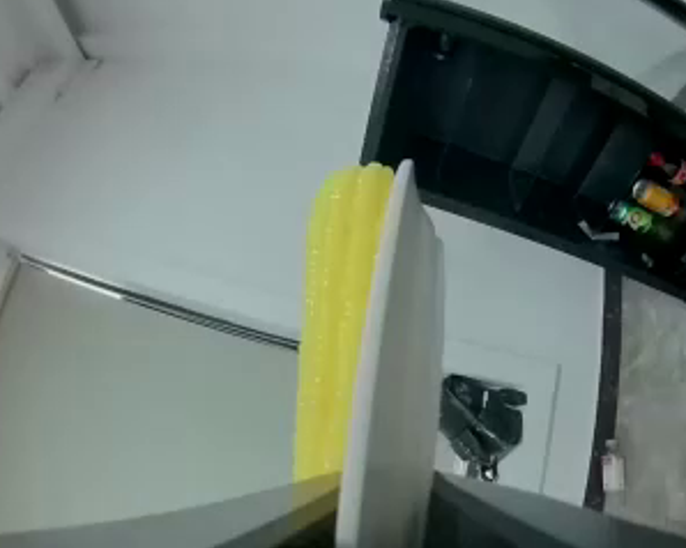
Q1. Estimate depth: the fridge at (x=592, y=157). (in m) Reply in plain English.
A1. The camera sees the fridge at (x=592, y=157) at a depth of 0.807 m.

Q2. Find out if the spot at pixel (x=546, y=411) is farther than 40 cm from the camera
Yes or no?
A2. Yes.

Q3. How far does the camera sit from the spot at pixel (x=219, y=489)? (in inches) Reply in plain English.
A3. The camera sees the spot at pixel (x=219, y=489) at a depth of 43.9 in.

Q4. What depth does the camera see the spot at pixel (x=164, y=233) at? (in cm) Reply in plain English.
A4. Measured from the camera, the spot at pixel (x=164, y=233) is 119.1 cm away.

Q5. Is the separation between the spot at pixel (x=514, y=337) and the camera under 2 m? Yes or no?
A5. Yes.

